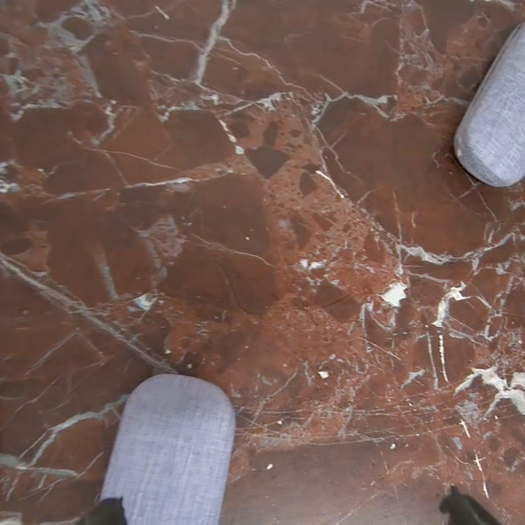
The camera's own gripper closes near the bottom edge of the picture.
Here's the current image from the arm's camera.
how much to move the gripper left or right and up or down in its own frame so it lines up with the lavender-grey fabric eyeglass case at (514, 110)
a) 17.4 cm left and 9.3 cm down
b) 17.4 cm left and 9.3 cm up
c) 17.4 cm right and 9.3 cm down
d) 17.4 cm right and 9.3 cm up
d
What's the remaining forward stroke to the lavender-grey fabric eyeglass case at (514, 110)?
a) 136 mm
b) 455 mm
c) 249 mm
c
